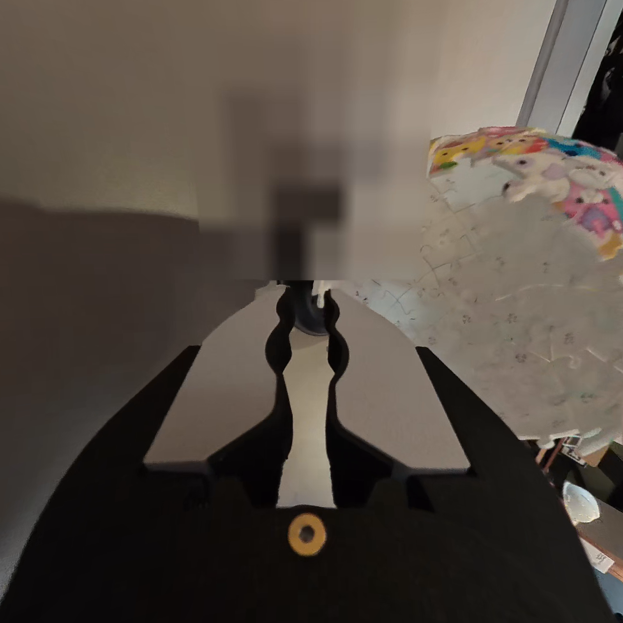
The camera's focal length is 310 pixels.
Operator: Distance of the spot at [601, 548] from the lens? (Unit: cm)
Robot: approximately 401.4cm
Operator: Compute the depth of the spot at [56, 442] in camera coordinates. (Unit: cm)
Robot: approximately 11.0cm
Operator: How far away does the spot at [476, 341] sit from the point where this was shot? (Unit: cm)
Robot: approximately 10.0cm
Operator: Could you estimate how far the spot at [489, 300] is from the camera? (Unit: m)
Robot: approximately 0.091m
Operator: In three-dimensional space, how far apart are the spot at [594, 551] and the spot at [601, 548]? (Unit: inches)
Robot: approximately 3.8in
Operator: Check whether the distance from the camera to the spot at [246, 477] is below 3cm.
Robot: no
